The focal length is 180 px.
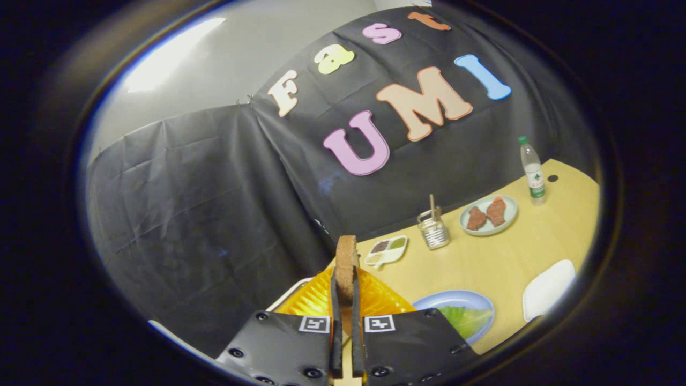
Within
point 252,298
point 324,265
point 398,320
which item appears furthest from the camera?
point 324,265

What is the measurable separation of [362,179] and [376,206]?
0.187 m

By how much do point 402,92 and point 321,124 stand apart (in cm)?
50.4

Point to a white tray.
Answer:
[548, 289]

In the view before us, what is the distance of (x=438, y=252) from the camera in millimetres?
486

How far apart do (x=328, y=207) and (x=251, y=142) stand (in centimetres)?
73.3

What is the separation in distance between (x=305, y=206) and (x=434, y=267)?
2.851 feet

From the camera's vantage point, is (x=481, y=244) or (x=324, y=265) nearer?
(x=481, y=244)

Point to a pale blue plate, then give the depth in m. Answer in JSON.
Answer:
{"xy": [455, 297], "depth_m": 0.260}

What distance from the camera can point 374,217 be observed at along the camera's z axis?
99.3cm

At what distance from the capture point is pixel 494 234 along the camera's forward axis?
1.243 feet

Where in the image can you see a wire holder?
(433,229)

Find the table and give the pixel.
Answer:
(498,257)

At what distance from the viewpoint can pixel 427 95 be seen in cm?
63.0

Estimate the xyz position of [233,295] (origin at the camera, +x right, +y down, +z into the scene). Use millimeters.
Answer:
(-530, 506, 560)

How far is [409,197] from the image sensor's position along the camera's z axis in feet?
2.866

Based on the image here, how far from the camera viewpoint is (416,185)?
83.6 cm

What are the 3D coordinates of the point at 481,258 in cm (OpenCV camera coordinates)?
(34.8, 17.7, 33.9)

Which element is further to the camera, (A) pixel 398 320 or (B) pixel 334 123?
(B) pixel 334 123

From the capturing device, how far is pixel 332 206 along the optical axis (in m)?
1.094

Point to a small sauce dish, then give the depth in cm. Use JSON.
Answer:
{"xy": [386, 251], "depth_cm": 64.7}

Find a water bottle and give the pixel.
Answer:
(532,170)

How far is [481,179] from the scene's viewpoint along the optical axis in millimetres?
669
